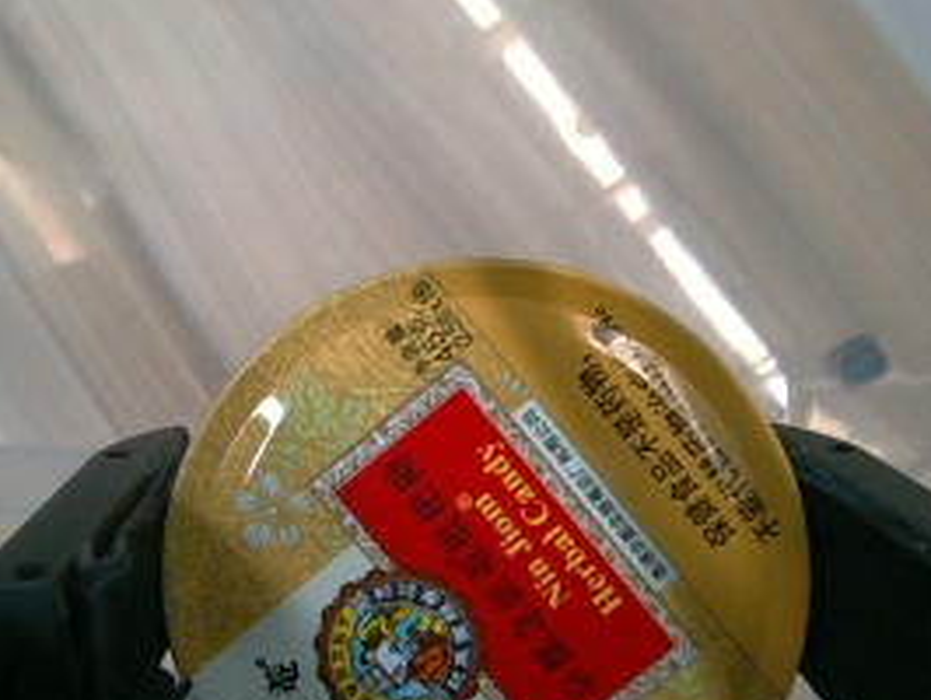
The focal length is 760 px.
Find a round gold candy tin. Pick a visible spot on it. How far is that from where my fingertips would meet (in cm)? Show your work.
Where the fingertips would meet: pixel (461, 472), depth ≈ 11.2 cm
Round gold candy tin: pixel (488, 551), depth ≈ 7.0 cm
Ahead = object depth - fingertip depth = 7.0 - 11.2 = -4.2 cm
Right of the fingertips ≈ -0.1 cm
Down from the fingertips ≈ 0.4 cm
Total distance = sqrt(ahead^2 + right^2 + down^2) = sqrt((-4.2)^2 + (-0.1)^2 + 0.4^2) = 4.2 cm
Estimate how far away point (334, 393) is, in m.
0.071
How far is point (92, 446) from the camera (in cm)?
17.5
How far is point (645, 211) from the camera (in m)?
0.171
